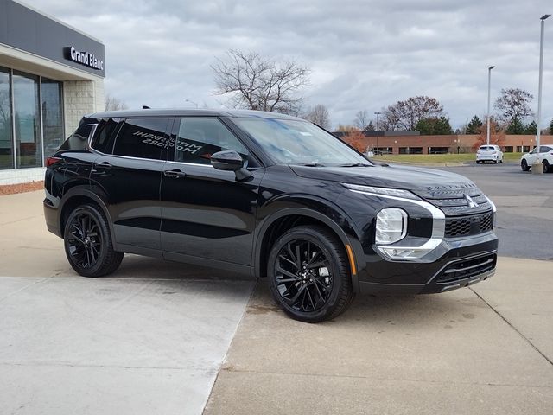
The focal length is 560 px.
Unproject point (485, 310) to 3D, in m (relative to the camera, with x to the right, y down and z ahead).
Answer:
(1.98, 0.98, 5.34)

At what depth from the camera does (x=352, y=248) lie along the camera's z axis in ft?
14.8

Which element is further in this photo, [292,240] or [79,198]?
[79,198]

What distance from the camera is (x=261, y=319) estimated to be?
4.95 m

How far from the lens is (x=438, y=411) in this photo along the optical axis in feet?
10.8

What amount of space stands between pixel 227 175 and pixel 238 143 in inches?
12.7

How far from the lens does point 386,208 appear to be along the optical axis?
14.5ft

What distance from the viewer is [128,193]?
5930 mm

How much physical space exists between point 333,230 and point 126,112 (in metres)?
3.03

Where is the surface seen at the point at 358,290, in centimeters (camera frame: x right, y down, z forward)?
(66, 68, 455)

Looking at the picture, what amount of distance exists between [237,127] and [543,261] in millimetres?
5017

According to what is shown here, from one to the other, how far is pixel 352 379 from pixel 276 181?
6.21 feet

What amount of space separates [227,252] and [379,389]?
215cm

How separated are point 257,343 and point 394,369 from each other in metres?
1.07

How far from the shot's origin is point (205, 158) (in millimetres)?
5504

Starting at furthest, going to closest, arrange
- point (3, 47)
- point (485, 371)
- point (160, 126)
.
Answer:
1. point (3, 47)
2. point (160, 126)
3. point (485, 371)

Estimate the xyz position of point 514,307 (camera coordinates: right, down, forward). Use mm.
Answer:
(2316, 971, 5469)

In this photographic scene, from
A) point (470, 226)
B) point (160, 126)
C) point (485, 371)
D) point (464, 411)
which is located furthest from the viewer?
point (160, 126)

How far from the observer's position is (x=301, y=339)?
447cm

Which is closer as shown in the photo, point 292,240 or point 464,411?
point 464,411

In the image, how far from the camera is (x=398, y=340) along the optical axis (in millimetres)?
4504

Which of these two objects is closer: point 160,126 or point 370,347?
point 370,347

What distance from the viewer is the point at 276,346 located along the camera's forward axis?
14.2ft
